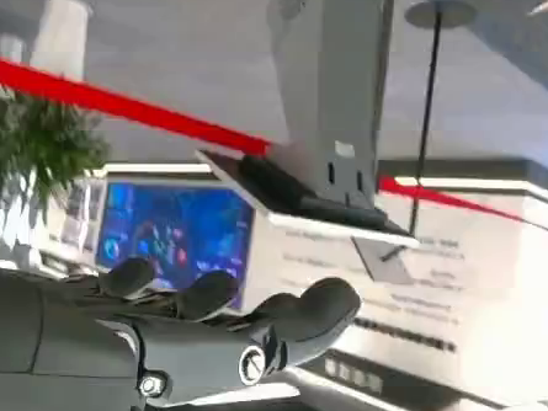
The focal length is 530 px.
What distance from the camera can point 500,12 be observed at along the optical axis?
2315mm

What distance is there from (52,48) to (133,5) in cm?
47.5

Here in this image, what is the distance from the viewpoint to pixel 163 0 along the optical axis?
2.51 m

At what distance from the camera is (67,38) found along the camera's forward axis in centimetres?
260.0

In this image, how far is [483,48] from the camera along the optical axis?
2.71 m

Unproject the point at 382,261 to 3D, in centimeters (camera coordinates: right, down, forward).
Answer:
(41.7, 21.8, 221.0)

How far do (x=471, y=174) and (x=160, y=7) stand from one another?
3.37 meters

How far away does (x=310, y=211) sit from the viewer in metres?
1.12

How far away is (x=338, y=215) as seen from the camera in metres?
1.18

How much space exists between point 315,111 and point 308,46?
165mm

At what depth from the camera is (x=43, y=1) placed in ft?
8.78

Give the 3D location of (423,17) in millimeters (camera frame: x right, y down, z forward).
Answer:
(648, -833, 2415)

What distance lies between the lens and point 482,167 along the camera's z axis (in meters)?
4.93

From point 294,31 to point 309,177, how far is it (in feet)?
1.21

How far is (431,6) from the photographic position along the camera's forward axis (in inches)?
90.88

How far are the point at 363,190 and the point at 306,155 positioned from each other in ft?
0.56

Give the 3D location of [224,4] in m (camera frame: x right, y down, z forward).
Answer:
(-0.238, -0.966, 2.492)
